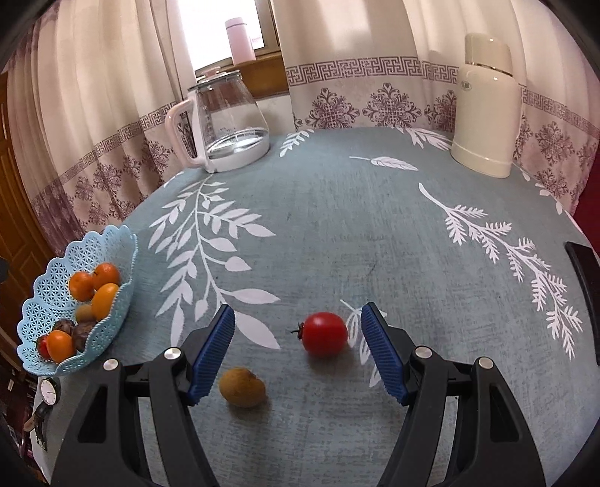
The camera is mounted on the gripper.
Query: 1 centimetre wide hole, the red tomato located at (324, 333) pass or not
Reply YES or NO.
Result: NO
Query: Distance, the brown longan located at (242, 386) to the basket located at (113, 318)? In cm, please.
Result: 12.1 centimetres
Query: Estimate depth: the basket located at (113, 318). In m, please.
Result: 0.134 metres
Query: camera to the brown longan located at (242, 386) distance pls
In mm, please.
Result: 112 millimetres
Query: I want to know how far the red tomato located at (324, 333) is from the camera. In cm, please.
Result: 12.9 centimetres
